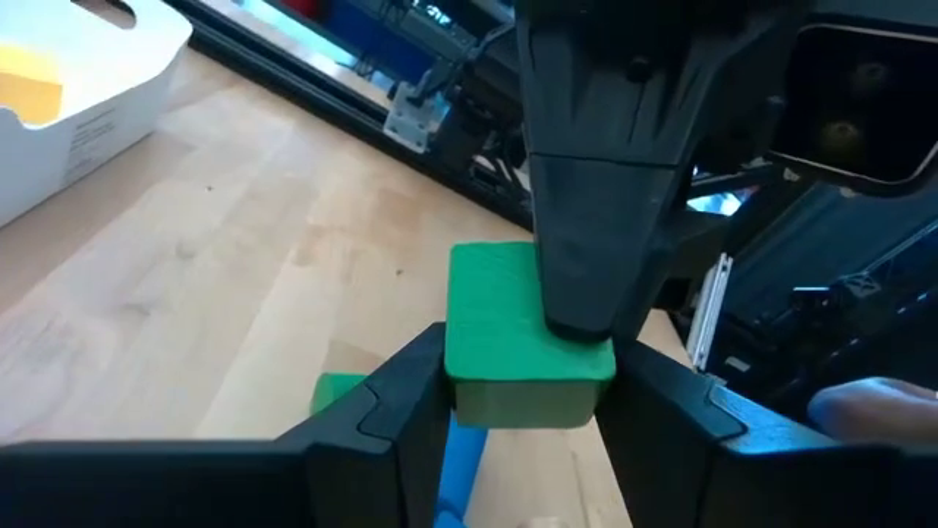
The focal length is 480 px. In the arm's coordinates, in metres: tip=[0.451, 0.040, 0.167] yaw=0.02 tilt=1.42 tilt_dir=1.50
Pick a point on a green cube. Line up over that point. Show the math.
Green cube: at (529, 376)
Spot straight below the gripper: (516, 351)
Gap right in the picture ~ -0.008 m (measured in the arm's xy plane; from this camera angle, the point appears right of the landing spot)
Gap up in the picture ~ -0.023 m
Picture right, in the arm's axes = (cos(yaw), sin(yaw)) = (cos(0.02), sin(0.02)) = (1.000, 0.020)
Picture up, in the arm's axes = (-sin(yaw), cos(yaw)) = (-0.020, 1.000)
Move = gap right * picture right + gap up * picture up = -0.008 * (1.000, 0.020) + (-0.023) * (-0.020, 1.000) = (-0.008, -0.023) m
Goal = tip + move = (0.451, 0.040) + (-0.008, -0.023) = (0.443, 0.017) m
Length of the move = sqrt((-0.008)**2 + (-0.023)**2) = 0.024 m
Lined up before the move (within 0.02 m)? 0.024 >= 0.02, so no
